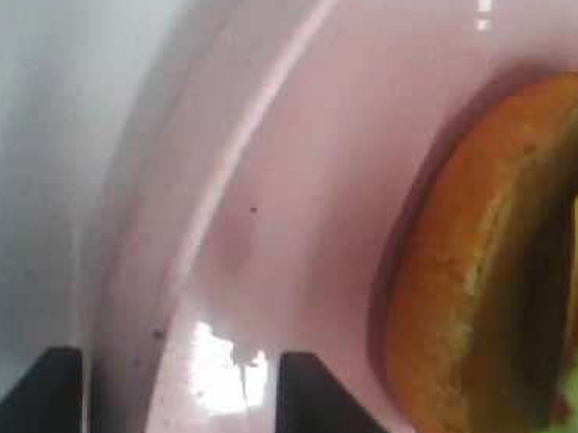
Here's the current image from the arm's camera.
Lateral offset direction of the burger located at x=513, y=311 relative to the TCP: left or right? Easy: right.
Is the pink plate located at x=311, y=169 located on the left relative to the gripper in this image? No.
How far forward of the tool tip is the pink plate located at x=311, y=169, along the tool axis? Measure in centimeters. I'd say 3 cm.
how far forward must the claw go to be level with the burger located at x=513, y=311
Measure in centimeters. Approx. 4 cm.
